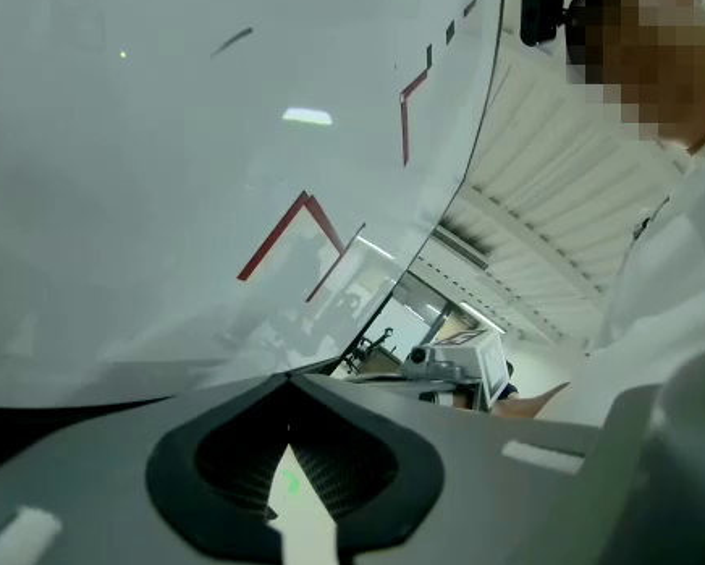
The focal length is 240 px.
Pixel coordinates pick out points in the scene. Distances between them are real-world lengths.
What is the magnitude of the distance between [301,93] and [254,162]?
1.88 inches

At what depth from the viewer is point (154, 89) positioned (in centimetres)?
5.1

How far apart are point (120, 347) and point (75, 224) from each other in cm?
8.4

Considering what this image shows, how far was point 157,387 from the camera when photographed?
0.149 meters

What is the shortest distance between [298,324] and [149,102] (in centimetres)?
29.9

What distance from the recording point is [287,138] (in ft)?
0.394

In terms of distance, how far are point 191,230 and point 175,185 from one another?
1.08 inches

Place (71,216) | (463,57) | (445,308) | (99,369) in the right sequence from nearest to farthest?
(71,216) < (99,369) < (463,57) < (445,308)

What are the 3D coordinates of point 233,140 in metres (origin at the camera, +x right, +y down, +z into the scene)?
(-0.053, -0.067, 0.093)

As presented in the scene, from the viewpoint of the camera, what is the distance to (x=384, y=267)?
0.575 m

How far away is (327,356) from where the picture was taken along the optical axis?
70.6cm

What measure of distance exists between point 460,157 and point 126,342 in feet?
2.634

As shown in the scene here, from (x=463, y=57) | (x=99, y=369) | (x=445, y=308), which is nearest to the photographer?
(x=99, y=369)

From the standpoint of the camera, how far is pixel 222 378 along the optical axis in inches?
9.21

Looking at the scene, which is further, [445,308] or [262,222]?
[445,308]

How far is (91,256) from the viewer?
6.3 centimetres

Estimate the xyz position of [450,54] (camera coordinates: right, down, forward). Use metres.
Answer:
(0.143, -0.278, 0.235)

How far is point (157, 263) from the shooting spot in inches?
3.72

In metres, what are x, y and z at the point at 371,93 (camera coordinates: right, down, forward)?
(0.021, -0.143, 0.158)

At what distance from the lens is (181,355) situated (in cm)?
15.3

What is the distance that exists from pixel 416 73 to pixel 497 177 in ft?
8.861

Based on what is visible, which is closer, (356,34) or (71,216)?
(71,216)

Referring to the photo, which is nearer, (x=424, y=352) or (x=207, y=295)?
(x=207, y=295)
